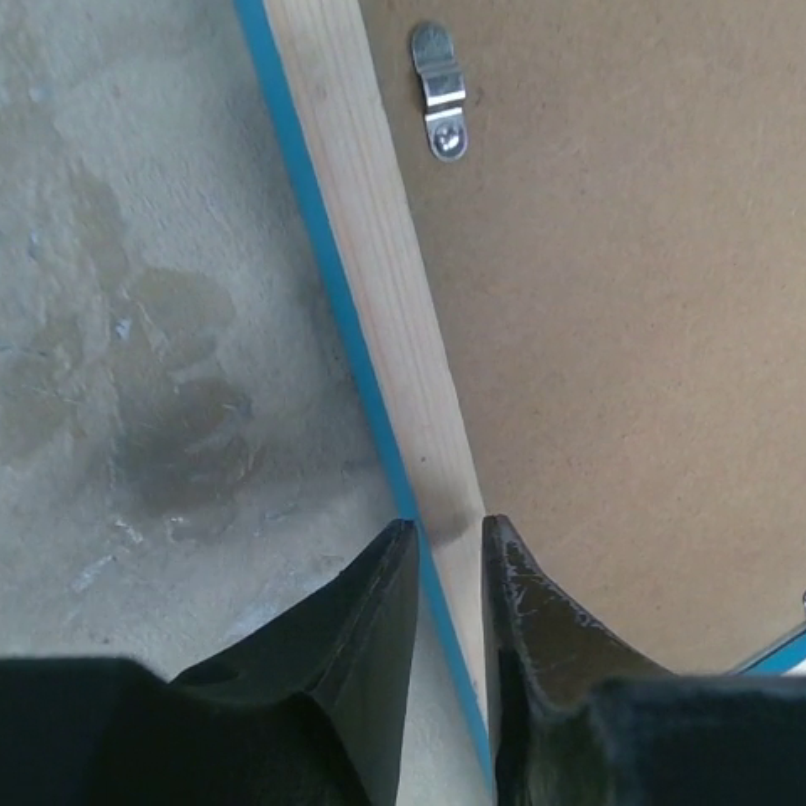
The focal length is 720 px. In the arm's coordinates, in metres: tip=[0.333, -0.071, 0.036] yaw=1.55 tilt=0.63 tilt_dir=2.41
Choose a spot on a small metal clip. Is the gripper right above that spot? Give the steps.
Small metal clip: at (432, 46)
Spot straight below the gripper: (423, 498)
Gap right in the image ≈ 0.006 m
Gap up in the image ≈ 0.092 m
Image right, in the arm's axes = (cos(yaw), sin(yaw)) = (cos(1.55), sin(1.55)) = (0.021, 1.000)
Image up, in the arm's axes = (-sin(yaw), cos(yaw)) = (-1.000, 0.021)
Move = gap right × image right + gap up × image up = 0.006 × (0.021, 1.000) + 0.092 × (-1.000, 0.021) = (-0.092, 0.008) m
Goal = tip + move = (0.333, -0.071) + (-0.092, 0.008) = (0.241, -0.063) m
Length of the move = √((-0.092)² + 0.008²) = 0.092 m
Lined up (within 0.02 m)? 0.092 ≥ 0.02, so no
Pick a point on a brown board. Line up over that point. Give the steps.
Brown board: at (801, 225)
Spot straight below the gripper: (423, 498)
Gap right in the image ≈ 0.118 m
Gap up in the image ≈ 0.053 m
Image right, in the arm's axes = (cos(yaw), sin(yaw)) = (cos(1.55), sin(1.55)) = (0.021, 1.000)
Image up, in the arm's axes = (-sin(yaw), cos(yaw)) = (-1.000, 0.021)
Move = gap right × image right + gap up × image up = 0.118 × (0.021, 1.000) + 0.053 × (-1.000, 0.021) = (-0.051, 0.119) m
Goal = tip + move = (0.333, -0.071) + (-0.051, 0.119) = (0.282, 0.048) m
Length of the move = √((-0.051)² + 0.119²) = 0.129 m
Lined up before the move (within 0.02 m)? 0.129 ≥ 0.02, so no
